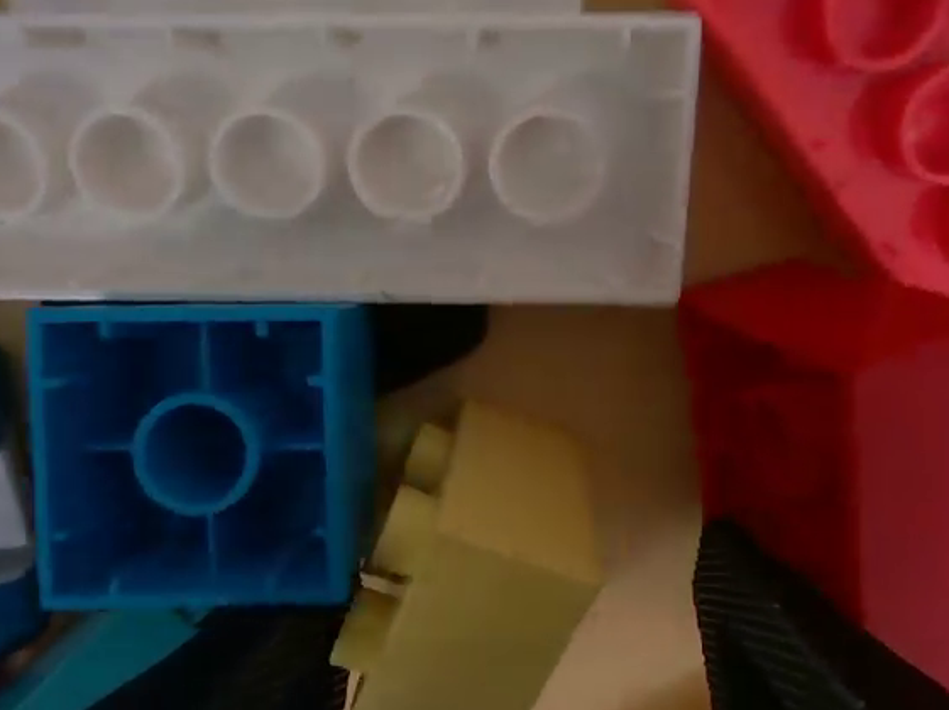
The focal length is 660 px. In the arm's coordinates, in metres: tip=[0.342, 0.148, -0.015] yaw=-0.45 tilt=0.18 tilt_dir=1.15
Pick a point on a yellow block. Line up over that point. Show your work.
Yellow block: at (494, 570)
Spot straight below the gripper: (530, 560)
Gap right in the image ≈ -0.004 m
Gap up in the image ≈ 0.015 m
Image right, in the arm's axes = (cos(yaw), sin(yaw)) = (cos(-0.45), sin(-0.45)) = (0.900, -0.435)
Image up, in the arm's axes = (-sin(yaw), cos(yaw)) = (0.435, 0.900)
Move = gap right × image right + gap up × image up = -0.004 × (0.900, -0.435) + 0.015 × (0.435, 0.900) = (0.003, 0.015) m
Goal = tip + move = (0.342, 0.148) + (0.003, 0.015) = (0.345, 0.163) m
Length of the move = √(0.003² + 0.015²) = 0.015 m
Lined up before moving (within 0.02 m)? 0.015 < 0.02, so yes
